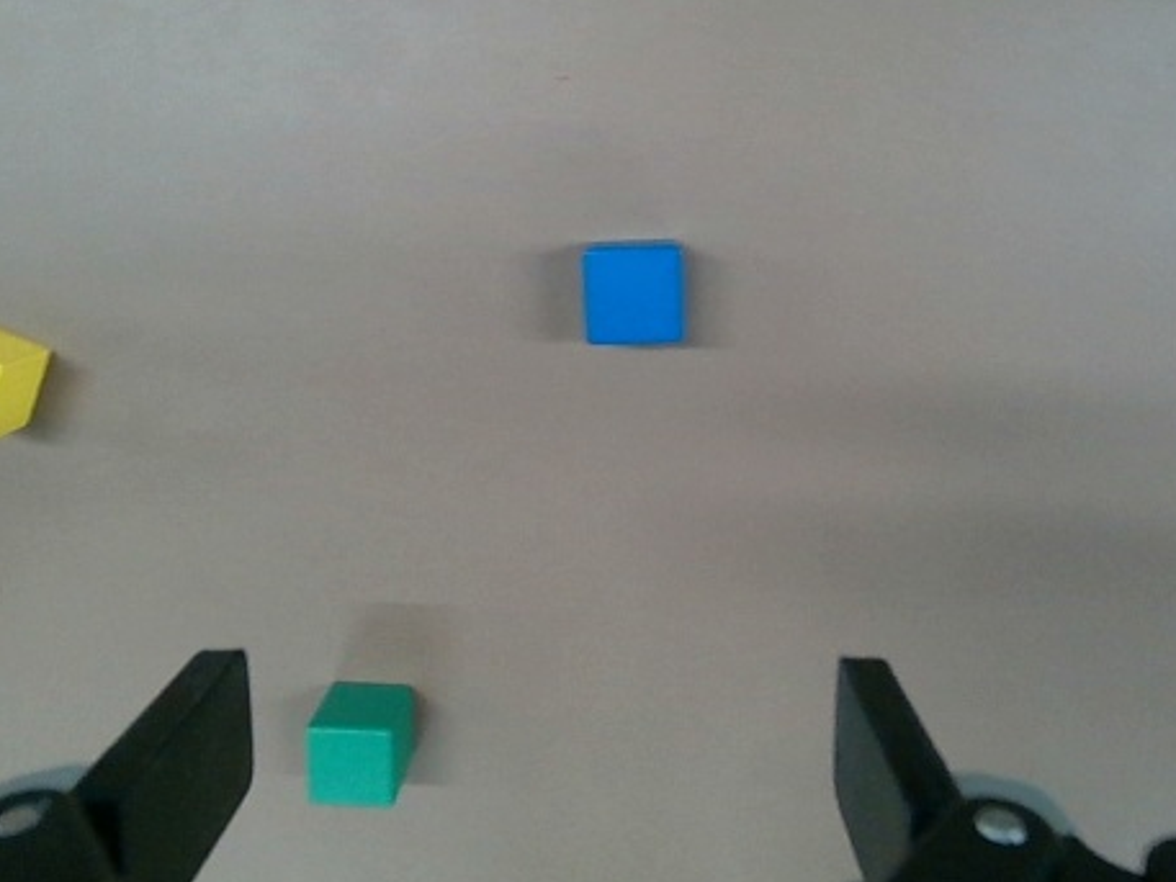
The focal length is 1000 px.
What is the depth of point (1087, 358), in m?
0.56
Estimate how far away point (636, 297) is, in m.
0.51
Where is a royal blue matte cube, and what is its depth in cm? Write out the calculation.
Pixel: (631, 279)
Edges: (634, 243), (634, 343)
Apparent size = 343 - 243 = 100 px
True size: about 5.1 cm
Depth = focal length * true size / apparent size = 1000 * 5.1 / 100 = 51.0 cm
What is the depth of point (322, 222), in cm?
55.6
